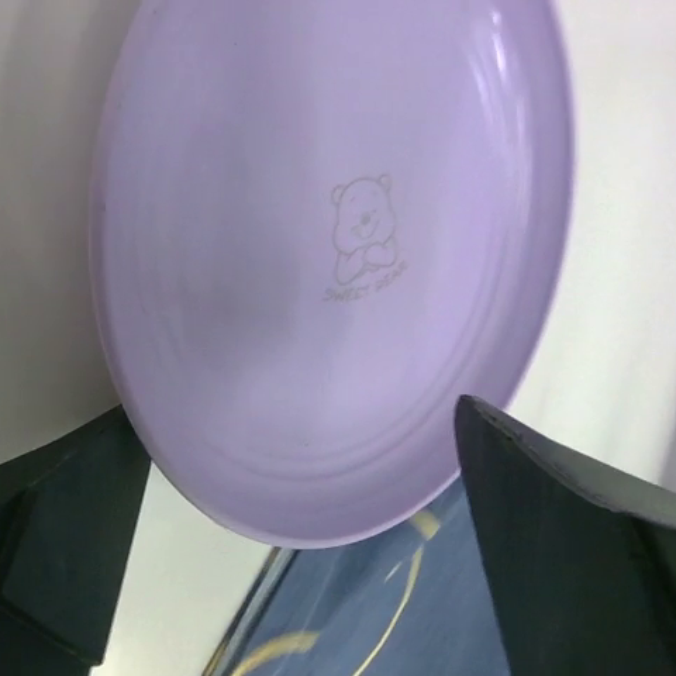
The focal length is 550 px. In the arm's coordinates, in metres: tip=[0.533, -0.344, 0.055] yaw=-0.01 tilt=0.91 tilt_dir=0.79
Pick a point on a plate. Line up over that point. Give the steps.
Plate: pixel (334, 182)
Spot straight below the gripper: (267, 394)
Gap right in the image ≈ 0.023 m
Gap up in the image ≈ 0.059 m
Image right, in the arm's axes = (cos(yaw), sin(yaw)) = (cos(-0.01), sin(-0.01)) = (1.000, -0.010)
Image up, in the arm's axes = (-sin(yaw), cos(yaw)) = (0.010, 1.000)
Move = gap right * image right + gap up * image up = 0.023 * (1.000, -0.010) + 0.059 * (0.010, 1.000) = (0.024, 0.059) m
Goal = tip + move = (0.533, -0.344) + (0.024, 0.059) = (0.557, -0.285) m
Distance to move = sqrt(0.024^2 + 0.059^2) = 0.064 m
Lined up before the move (within 0.02 m)? 0.064 >= 0.02, so no
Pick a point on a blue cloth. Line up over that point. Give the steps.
Blue cloth: pixel (396, 604)
Spot straight below the gripper: (267, 394)
Gap right in the image ≈ 0.071 m
Gap up in the image ≈ -0.118 m
Image right, in the arm's axes = (cos(yaw), sin(yaw)) = (cos(-0.01), sin(-0.01)) = (1.000, -0.010)
Image up, in the arm's axes = (-sin(yaw), cos(yaw)) = (0.010, 1.000)
Move = gap right * image right + gap up * image up = 0.071 * (1.000, -0.010) + (-0.118) * (0.010, 1.000) = (0.070, -0.119) m
Goal = tip + move = (0.533, -0.344) + (0.070, -0.119) = (0.603, -0.463) m
Distance to move = sqrt(0.070^2 + (-0.119)^2) = 0.138 m
Lined up before the move (within 0.02 m)? 0.138 >= 0.02, so no
